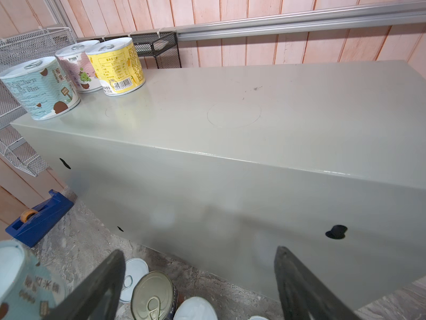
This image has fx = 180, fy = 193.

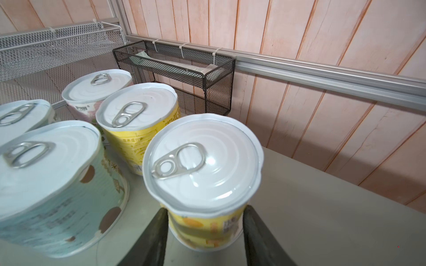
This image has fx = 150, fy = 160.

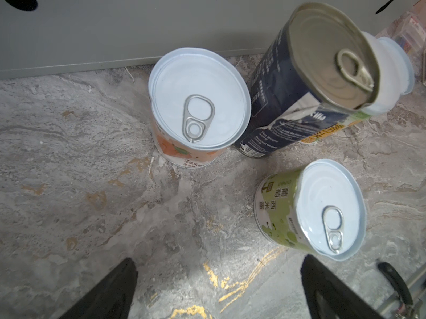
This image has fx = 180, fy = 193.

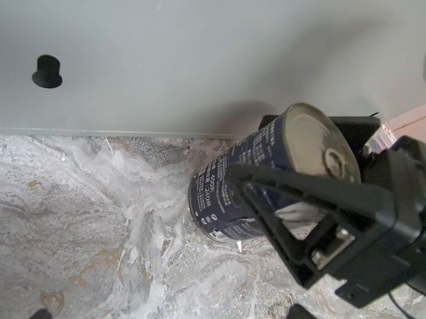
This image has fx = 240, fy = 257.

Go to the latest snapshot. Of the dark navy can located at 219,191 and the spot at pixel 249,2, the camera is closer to the spot at pixel 249,2.
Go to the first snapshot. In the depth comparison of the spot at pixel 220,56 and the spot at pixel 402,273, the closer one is the spot at pixel 402,273.
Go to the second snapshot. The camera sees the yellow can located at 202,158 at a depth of 7.5 cm.
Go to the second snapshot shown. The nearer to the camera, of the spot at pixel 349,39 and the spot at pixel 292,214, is the spot at pixel 292,214.
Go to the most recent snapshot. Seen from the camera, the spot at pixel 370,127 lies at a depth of 19.3 cm.
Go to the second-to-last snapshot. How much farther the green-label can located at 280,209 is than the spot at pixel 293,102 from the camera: 3.5 cm.
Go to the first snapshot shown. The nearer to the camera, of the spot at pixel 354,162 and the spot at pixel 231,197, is the spot at pixel 354,162.
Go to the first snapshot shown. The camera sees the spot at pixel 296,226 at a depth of 18.6 cm.
